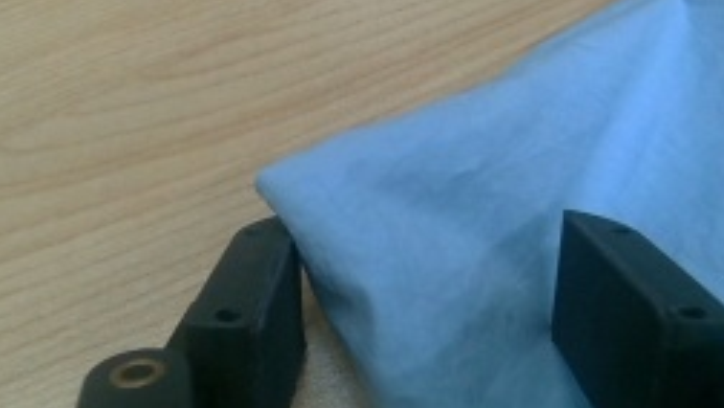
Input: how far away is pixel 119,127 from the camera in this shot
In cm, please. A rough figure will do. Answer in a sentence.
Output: The estimated depth of pixel 119,127 from the camera is 13cm.
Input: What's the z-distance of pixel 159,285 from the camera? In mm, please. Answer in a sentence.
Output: The z-distance from the camera to pixel 159,285 is 115mm.
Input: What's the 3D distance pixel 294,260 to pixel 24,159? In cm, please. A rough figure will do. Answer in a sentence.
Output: The distance of pixel 294,260 from pixel 24,159 is about 7cm.
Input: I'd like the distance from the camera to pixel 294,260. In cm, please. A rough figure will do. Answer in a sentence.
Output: Pixel 294,260 has a depth from the camera of 9cm.
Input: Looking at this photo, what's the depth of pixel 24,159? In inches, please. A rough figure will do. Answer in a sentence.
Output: Pixel 24,159 appears at a camera distance of 5in.
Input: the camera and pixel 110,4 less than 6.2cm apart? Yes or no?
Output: No
